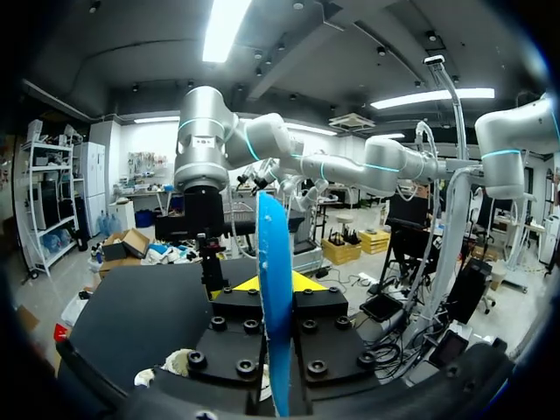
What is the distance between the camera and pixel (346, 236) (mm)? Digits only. 2386
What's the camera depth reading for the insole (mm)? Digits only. 73
